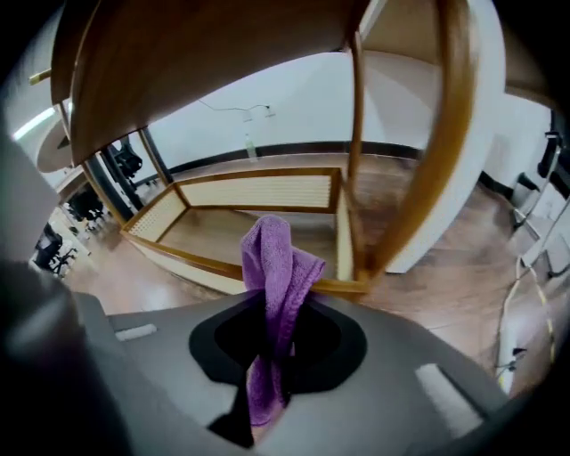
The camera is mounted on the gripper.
Input: Using depth, how far is the spot at (x=166, y=172) from the spot at (x=384, y=118) in mm?
Output: 1519 millimetres
Input: Using depth, how far is the spot at (x=174, y=216) from the spot at (x=248, y=209) in mm?
Output: 363 millimetres
Input: Using depth, how far is the spot at (x=292, y=113) from the spot at (x=376, y=131) in mm?
Output: 563 millimetres
Input: does the camera sit more than 2000 millimetres from the spot at (x=292, y=113)
Output: no
